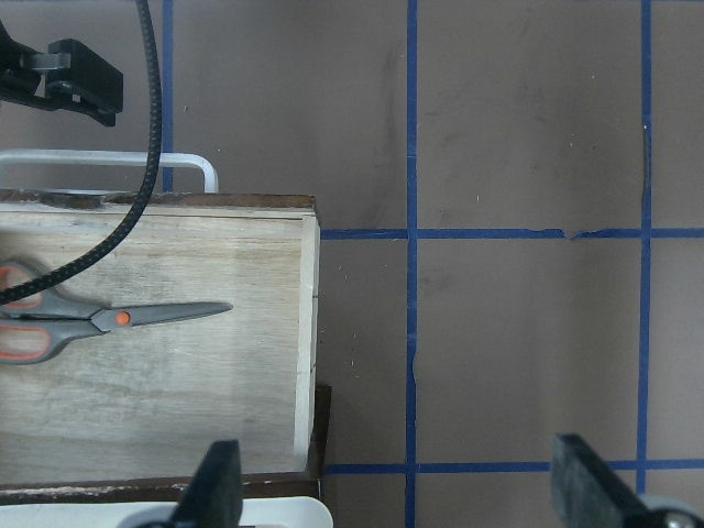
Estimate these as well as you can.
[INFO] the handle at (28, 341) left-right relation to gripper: left
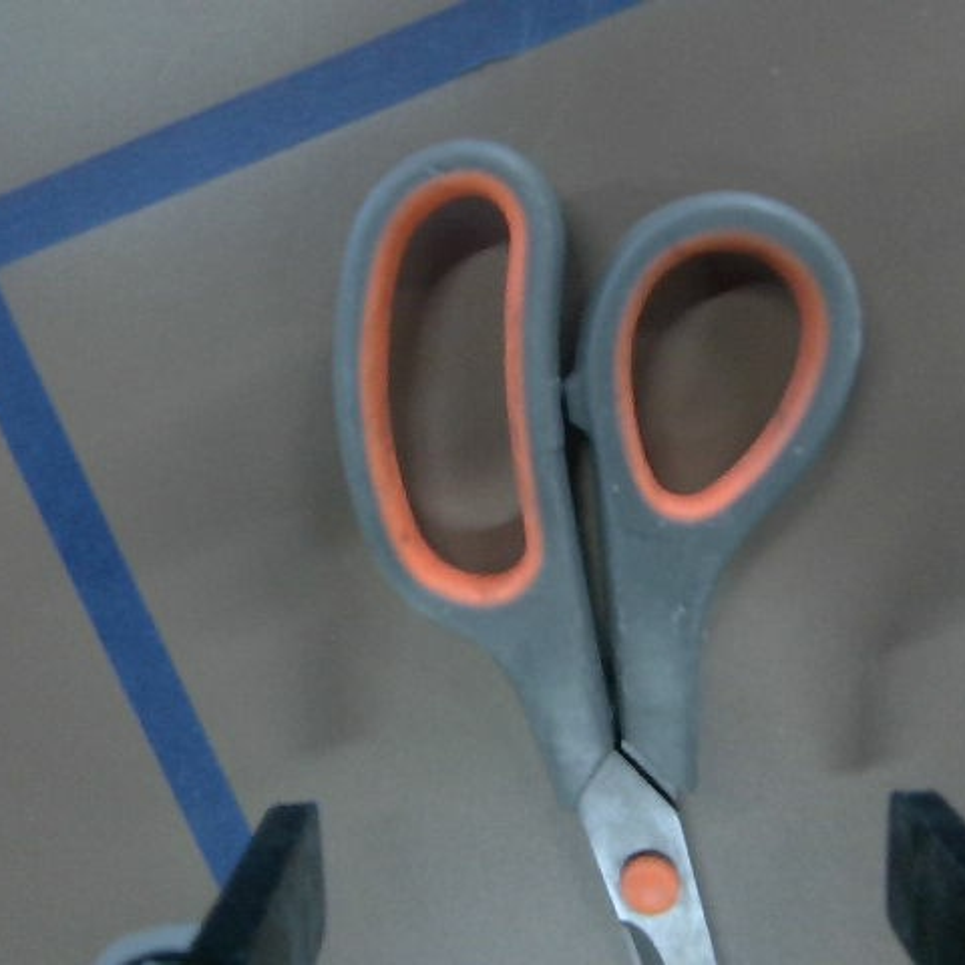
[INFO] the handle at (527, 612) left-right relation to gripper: left
